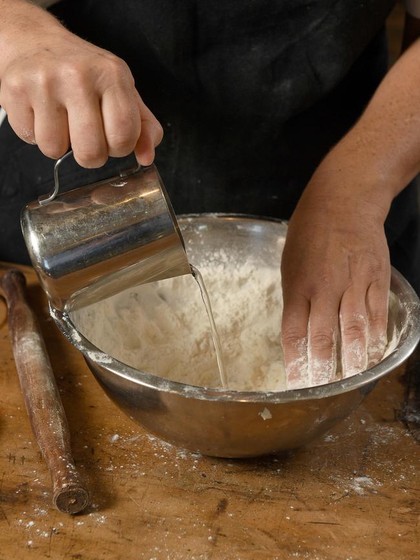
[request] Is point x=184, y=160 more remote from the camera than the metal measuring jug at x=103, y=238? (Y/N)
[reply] Y
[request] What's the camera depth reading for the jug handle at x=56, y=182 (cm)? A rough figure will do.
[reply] 64
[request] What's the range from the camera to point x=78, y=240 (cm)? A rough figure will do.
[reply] 64
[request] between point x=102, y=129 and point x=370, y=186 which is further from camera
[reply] point x=370, y=186
